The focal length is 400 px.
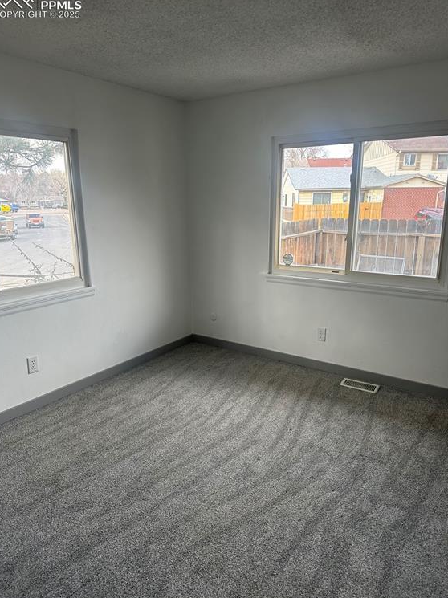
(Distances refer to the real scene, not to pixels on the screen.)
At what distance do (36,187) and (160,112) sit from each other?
1460 mm

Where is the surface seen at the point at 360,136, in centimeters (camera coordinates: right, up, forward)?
(107, 128, 315)

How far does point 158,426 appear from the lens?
9.35ft

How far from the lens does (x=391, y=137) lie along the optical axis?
3.06 meters

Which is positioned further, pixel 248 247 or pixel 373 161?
pixel 248 247

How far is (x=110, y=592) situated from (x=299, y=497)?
1036 mm

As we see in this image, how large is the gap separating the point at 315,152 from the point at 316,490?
264 centimetres

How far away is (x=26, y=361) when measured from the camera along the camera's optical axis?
9.70 ft

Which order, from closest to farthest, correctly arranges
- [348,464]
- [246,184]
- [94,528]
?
[94,528]
[348,464]
[246,184]

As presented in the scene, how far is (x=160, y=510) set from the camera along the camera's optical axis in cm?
209

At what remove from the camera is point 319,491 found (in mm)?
2214

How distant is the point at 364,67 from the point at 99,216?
2.32 meters

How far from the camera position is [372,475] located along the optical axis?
2.34 meters

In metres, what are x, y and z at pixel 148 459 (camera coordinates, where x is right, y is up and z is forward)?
(-0.47, -1.01, 2.49)

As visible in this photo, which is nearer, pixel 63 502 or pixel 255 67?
pixel 63 502

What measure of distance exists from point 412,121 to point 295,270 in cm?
148

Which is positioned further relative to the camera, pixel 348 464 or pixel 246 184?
pixel 246 184

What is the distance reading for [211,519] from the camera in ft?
6.64

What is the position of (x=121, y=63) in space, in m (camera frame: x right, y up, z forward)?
(-0.70, 1.61, 2.73)

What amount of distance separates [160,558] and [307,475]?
0.96m

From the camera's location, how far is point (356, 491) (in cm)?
221

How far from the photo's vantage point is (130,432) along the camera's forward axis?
2777mm

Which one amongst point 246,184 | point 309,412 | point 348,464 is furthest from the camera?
point 246,184
